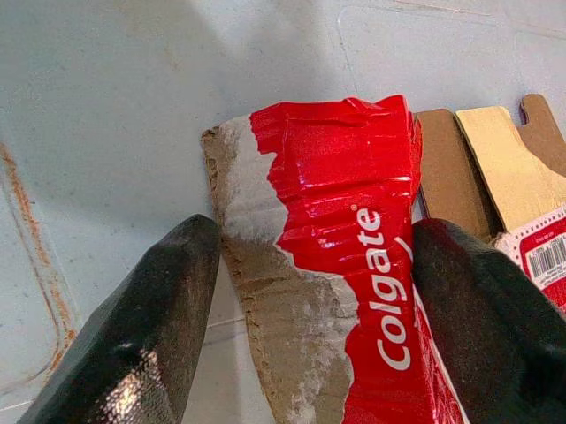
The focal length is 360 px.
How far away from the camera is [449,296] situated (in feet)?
0.26

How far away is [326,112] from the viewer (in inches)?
4.36

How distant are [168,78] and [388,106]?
0.07m

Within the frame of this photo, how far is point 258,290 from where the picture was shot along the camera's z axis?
10.7 centimetres

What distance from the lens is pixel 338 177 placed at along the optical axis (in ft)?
0.32

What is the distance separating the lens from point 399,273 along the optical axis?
3.73 inches

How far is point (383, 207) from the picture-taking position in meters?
0.10

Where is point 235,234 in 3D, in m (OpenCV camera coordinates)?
(-0.014, 0.008, 0.109)

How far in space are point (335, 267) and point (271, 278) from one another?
2.0 centimetres

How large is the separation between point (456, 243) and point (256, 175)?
0.06 metres

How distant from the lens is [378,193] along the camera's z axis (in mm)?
95

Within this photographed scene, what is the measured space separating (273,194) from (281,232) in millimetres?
11

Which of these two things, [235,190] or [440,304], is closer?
[440,304]

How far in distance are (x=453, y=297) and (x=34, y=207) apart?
0.336 feet

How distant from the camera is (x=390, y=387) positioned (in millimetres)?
93

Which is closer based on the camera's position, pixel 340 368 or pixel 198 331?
pixel 198 331

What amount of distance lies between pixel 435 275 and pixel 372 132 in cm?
4.1

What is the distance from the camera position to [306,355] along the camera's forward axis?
0.10m

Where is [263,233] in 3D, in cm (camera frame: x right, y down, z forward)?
(-0.5, 0.7, 10.4)

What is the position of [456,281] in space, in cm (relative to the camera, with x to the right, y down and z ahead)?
(3.7, 1.6, 7.6)
